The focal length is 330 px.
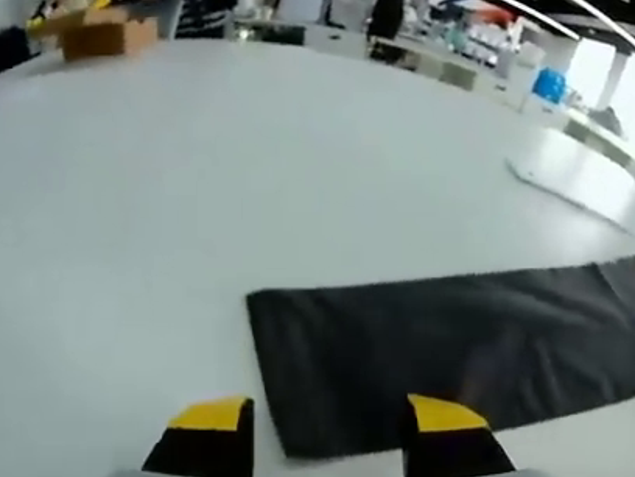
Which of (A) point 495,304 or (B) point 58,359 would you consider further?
(A) point 495,304

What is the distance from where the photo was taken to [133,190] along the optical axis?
9.08 inches

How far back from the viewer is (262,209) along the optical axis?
23.2cm

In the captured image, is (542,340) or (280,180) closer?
(542,340)

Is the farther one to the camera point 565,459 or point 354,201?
point 354,201

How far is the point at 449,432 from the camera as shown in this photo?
0.076 meters

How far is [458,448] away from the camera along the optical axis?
68mm

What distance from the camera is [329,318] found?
0.551 feet

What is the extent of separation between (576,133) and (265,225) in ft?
11.440

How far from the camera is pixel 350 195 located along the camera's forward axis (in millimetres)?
264

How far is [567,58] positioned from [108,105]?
651.9 cm

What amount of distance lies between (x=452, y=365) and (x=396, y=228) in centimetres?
11.4

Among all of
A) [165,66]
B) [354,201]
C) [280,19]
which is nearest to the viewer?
[354,201]

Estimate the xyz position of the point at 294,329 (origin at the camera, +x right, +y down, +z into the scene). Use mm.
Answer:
(-11, 45, 160)

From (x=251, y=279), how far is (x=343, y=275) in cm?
5.4

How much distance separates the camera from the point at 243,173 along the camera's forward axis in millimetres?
267

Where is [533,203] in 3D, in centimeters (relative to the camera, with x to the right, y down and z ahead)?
(25.2, -4.6, 32.8)

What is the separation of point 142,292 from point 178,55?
2.545ft

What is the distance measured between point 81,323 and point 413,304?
186 mm

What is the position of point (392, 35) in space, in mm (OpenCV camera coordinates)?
(479, -1337, 1830)

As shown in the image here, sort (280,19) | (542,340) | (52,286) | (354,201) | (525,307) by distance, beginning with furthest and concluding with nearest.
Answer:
1. (280,19)
2. (354,201)
3. (525,307)
4. (542,340)
5. (52,286)

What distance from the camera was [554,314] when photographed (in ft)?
0.623

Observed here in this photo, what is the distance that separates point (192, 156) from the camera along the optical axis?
0.924 feet
